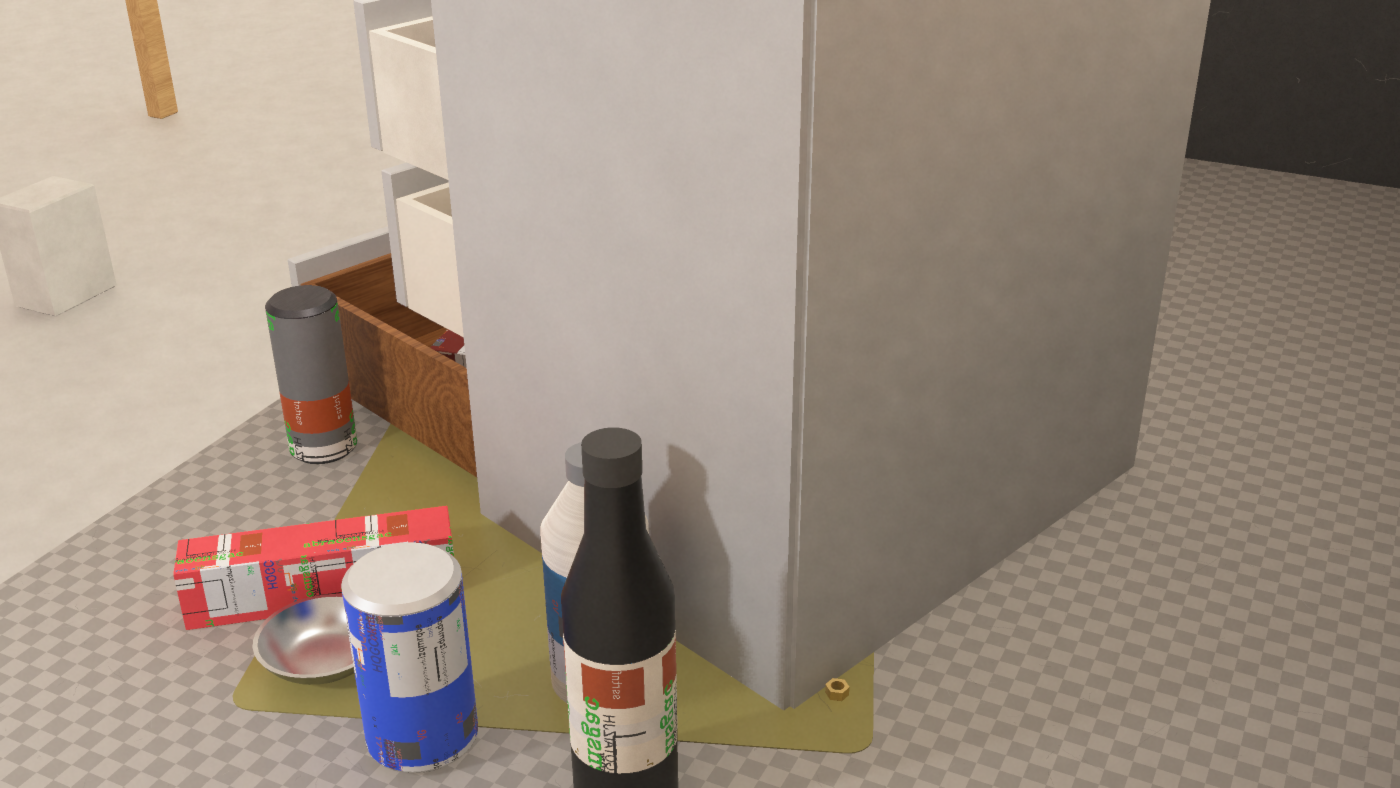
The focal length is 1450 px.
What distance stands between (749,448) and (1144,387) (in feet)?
1.343

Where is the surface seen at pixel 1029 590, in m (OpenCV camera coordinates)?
(0.225, 0.134, 0.990)

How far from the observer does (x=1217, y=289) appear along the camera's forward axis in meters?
1.407

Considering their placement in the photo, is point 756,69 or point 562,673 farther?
point 562,673

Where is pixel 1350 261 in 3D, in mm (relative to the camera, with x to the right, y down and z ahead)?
(657, -134, 1462)

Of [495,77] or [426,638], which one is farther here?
[495,77]

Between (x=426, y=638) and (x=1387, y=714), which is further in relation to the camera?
(x=1387, y=714)

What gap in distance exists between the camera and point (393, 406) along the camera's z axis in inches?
45.48

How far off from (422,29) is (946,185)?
1.347 ft

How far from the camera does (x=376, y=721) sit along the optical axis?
2.700ft

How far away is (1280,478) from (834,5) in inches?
24.55

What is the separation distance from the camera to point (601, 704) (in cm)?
76.3

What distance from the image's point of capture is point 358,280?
1.228m

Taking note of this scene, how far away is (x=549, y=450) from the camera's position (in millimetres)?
974

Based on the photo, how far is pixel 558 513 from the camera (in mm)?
840

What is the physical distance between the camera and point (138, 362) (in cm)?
265.4

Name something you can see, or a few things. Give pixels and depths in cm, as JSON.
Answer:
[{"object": "bottle", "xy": [619, 630], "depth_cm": 73.7}, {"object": "can", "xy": [411, 656], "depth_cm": 79.4}]

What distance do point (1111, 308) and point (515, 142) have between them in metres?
0.427
